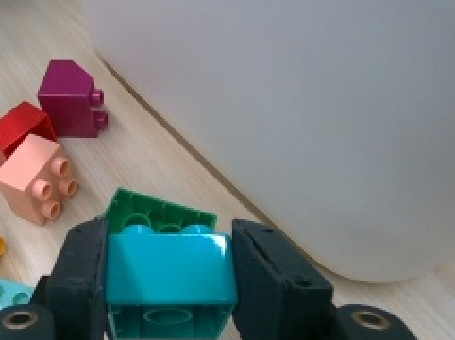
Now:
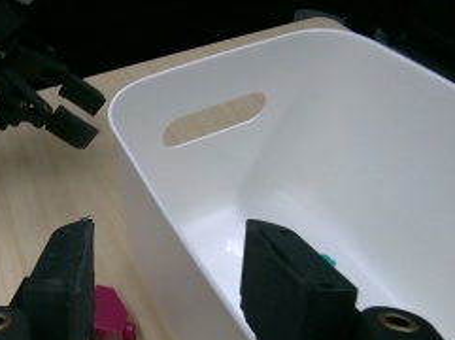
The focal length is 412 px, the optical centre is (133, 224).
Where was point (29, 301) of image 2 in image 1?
on the gripper
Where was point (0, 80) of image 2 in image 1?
out of view
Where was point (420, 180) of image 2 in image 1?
out of view
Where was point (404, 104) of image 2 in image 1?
out of view
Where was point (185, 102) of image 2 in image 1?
out of view
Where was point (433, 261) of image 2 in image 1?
out of view
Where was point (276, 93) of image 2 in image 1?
out of view
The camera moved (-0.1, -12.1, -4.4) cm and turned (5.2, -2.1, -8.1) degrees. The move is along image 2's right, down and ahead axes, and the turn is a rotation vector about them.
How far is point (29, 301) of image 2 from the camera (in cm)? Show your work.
Match in image 1: it moves with the camera, so can't triangulate
Depth by eye: about 7.1 cm
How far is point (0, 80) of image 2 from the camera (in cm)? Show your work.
Match in image 1: out of view, so can't triangulate
Depth by eye: about 29.6 cm
